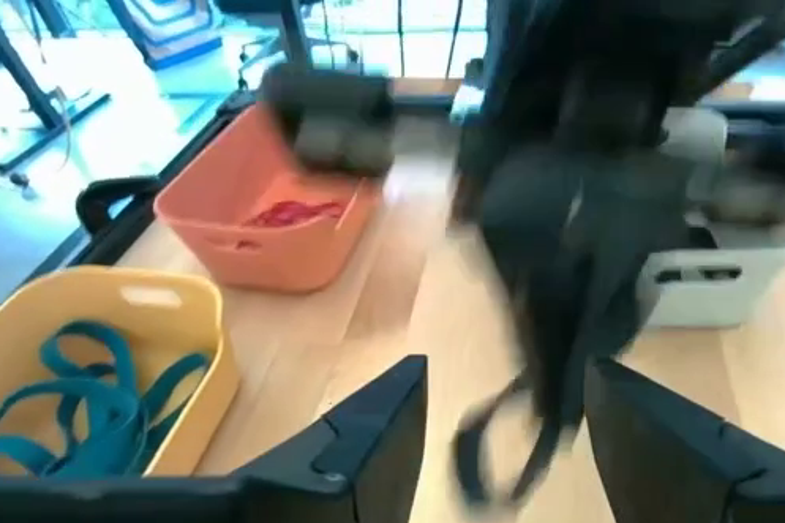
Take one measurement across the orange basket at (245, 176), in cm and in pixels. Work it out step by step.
Actual size ≈ 15.9 cm
Edges: (191, 163), (346, 261)
Apparent size = √((346 − 191)² + (261 − 163)²) = 183 px
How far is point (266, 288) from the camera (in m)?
0.429
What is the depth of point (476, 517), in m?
0.295
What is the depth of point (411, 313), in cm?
40.9
